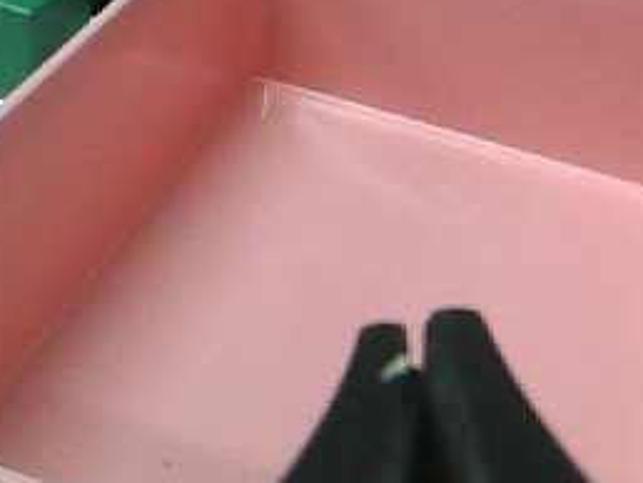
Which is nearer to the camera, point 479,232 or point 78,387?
point 78,387

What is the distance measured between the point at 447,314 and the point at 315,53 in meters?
0.451

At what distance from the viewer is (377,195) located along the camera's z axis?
20.28 inches

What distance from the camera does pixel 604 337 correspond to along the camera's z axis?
0.468 metres

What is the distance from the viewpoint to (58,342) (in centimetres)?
43.5

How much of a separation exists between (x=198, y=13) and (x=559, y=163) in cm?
17.7

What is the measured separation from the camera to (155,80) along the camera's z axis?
46.5 centimetres

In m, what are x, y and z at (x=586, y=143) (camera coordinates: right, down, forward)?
(0.118, -0.043, 0.537)

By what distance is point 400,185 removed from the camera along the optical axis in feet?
1.715

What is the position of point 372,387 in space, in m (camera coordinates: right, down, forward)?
(0.004, 0.011, 0.099)

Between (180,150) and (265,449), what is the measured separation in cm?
14.8

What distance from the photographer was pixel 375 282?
0.476m

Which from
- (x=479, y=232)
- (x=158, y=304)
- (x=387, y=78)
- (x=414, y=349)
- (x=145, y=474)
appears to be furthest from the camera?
(x=387, y=78)

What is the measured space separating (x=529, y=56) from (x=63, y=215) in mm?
212

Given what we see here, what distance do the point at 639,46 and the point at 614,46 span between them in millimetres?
10

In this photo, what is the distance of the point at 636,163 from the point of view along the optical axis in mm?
536

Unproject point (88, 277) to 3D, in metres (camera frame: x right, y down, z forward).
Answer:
(-0.084, 0.012, 0.458)

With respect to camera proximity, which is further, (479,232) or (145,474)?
(479,232)

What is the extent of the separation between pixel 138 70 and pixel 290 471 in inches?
14.70

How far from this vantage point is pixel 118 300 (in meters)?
0.453

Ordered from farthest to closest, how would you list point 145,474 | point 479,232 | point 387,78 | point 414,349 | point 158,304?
point 387,78
point 479,232
point 158,304
point 145,474
point 414,349

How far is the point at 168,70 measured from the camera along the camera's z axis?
18.62 inches
